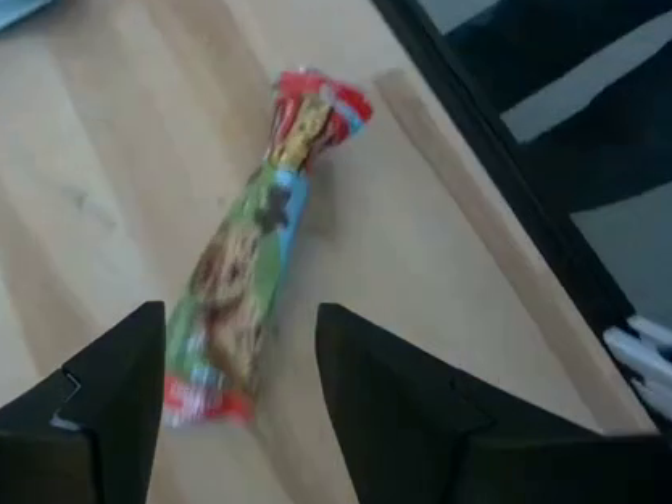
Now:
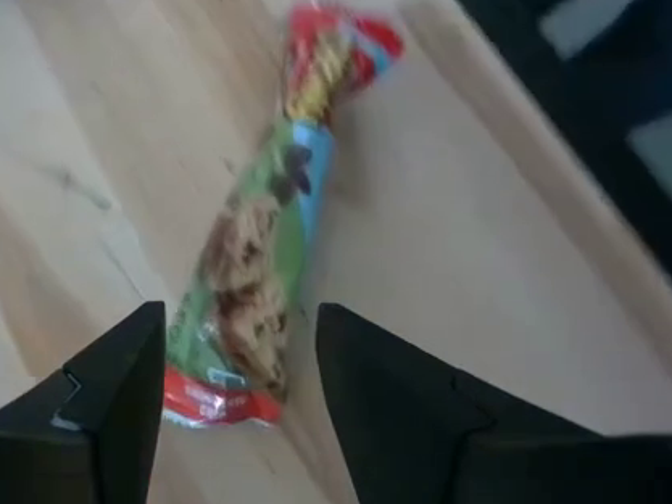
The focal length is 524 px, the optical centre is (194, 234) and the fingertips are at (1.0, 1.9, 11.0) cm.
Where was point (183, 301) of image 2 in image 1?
[175, 311]
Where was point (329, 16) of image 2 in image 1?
[313, 83]
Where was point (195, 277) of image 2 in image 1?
[187, 292]
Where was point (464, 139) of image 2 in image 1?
[423, 194]
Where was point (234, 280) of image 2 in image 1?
[219, 296]
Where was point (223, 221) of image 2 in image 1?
[214, 245]
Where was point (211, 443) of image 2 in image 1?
[190, 439]
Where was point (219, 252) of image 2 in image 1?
[209, 271]
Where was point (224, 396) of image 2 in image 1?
[203, 398]
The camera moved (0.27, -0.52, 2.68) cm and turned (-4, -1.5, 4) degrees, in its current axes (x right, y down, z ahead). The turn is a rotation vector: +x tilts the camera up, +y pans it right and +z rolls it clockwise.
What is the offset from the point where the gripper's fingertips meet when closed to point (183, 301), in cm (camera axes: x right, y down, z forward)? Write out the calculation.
In image 1: (175, 311)
Lens distortion: small
Without the rotation = (175, 311) rotated by (4, 1.5, -4) degrees = (193, 275)
Parallax in y = 275 - 301 = -26 px
Pixels from centre = 275 - 234 = 41 px
Depth = (focal length × move down - pixels from centre × move ahead) / parallax = (524 × (-0.52) - 41 × 2.68) / (-26) = (-272.48 - 109.88) / (-26) = -382.36 / (-26) = 14.7 cm
Right of the camera = (x - centre x) × depth / focal length = (183 - 194) × 14.7 / 524 = -0.3 cm
Down from the camera = (y - centre y) × depth / focal length = (301 - 234) × 14.7 / 524 = 1.9 cm
Offset = (right, down, depth) - fingertips = (-0.3, 1.9, 14.7) - (1.0, 1.9, 11.0) = (-1.3, 0.0, 3.7) cm
Between the fingers? no
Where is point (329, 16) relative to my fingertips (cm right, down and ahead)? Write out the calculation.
In image 1: (313, 83)
Lens distortion: small
Without the rotation = (313, 83) rotated by (4, 1.5, -4) degrees = (318, 33)
Parallax in y = 33 - 16 = 17 px
Pixels from centre = 33 - 234 = -201 px
Depth = (focal length × move down - pixels from centre × move ahead) / parallax = (524 × (-0.52) - (-201) × 2.68) / 17 = (-272.48 - (-538.68)) / 17 = 266.2 / 17 = 15.7 cm
Right of the camera = (x - centre x) × depth / focal length = (329 - 194) × 15.7 / 524 = 4.0 cm
Down from the camera = (y - centre y) × depth / focal length = (16 - 234) × 15.7 / 524 = -6.5 cm
Offset = (right, down, depth) - fingertips = (4.0, -6.5, 15.7) - (1.0, 1.9, 11.0) = (3.0, -8.4, 4.7) cm
Between the fingers? no
